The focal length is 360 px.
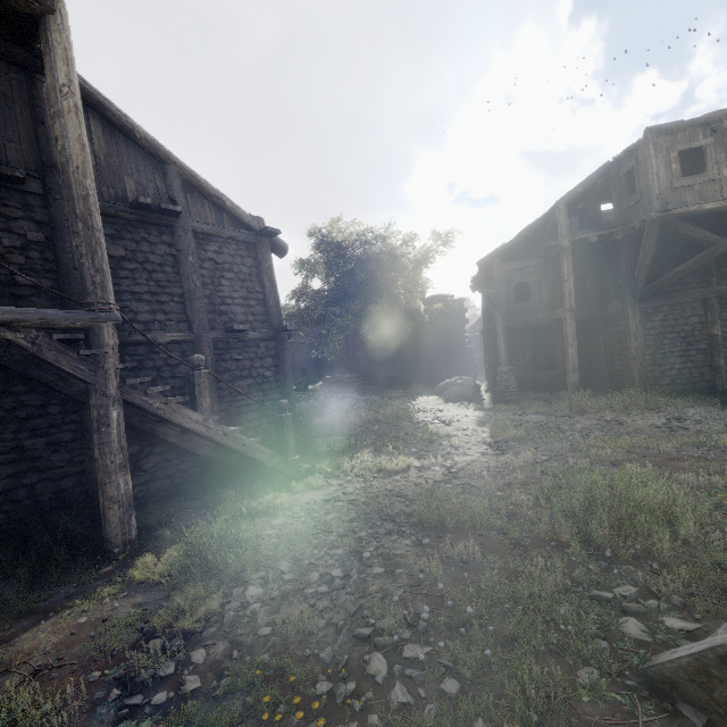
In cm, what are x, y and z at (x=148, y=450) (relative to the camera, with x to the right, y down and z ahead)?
(-476, 192, 803)

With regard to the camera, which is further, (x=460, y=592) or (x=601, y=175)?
(x=601, y=175)

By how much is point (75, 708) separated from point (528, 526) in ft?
16.9

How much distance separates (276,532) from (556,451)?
22.0 feet

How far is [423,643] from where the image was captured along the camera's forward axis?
331 centimetres

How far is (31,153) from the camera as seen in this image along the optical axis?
7086mm

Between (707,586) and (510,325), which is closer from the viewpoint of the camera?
(707,586)

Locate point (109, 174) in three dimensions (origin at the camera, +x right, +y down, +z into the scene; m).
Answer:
(-5.64, -4.20, 8.07)

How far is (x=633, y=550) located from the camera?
4137 millimetres

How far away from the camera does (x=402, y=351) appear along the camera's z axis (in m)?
29.1

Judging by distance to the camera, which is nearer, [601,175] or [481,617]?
[481,617]

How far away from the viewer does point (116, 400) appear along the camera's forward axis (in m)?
5.79

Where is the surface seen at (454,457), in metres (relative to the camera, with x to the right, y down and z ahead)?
(2.26, 2.32, 8.98)

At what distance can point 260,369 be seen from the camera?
1044 centimetres

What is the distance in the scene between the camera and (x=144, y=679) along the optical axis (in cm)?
322

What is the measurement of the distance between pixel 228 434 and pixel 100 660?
3861 millimetres

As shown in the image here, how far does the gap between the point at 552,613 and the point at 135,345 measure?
28.6ft

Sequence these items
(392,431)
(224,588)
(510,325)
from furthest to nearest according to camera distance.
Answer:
(510,325) > (392,431) > (224,588)

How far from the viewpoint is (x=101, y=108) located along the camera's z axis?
314 inches

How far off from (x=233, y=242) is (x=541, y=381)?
54.5 ft

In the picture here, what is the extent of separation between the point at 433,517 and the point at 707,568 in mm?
3055

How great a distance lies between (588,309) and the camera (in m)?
17.1

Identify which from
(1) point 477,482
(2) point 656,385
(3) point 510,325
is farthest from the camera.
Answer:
(3) point 510,325
